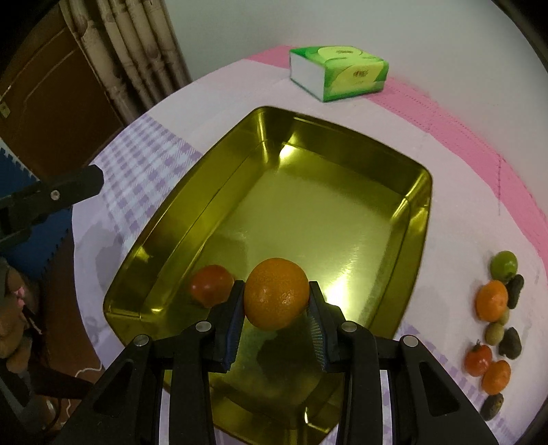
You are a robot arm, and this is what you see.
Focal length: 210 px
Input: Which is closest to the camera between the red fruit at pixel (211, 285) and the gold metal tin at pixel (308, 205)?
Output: The red fruit
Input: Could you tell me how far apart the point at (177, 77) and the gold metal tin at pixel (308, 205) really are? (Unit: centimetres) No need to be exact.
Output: 108 centimetres
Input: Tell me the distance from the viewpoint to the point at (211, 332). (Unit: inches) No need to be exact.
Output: 3 inches
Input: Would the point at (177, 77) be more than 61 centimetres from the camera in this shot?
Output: Yes
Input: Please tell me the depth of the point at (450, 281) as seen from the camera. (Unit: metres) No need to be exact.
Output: 0.14 metres
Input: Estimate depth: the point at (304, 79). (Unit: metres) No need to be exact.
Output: 0.26 metres
